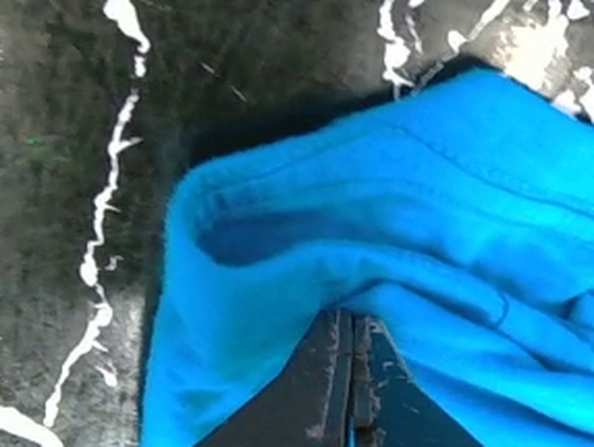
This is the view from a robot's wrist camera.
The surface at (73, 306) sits 15 cm from the camera.
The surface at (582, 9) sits 14 cm from the camera.
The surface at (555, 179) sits 15 cm from the camera.
